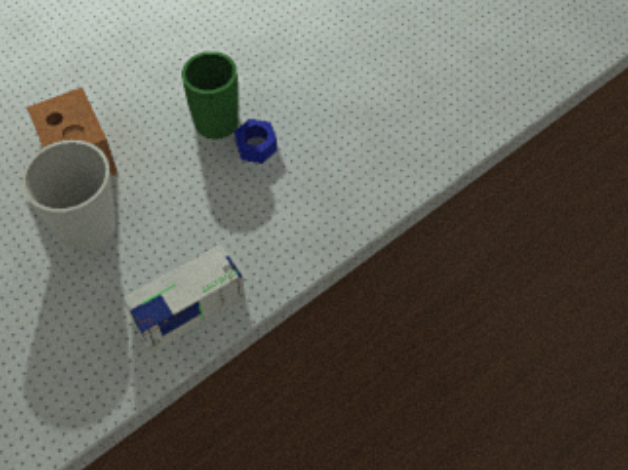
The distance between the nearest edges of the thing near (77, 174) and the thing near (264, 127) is 13.4 cm.
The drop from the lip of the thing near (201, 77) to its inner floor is 6.9 cm.
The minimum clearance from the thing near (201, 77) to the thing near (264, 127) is 1.0 cm.
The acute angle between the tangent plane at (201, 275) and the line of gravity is 90 deg.
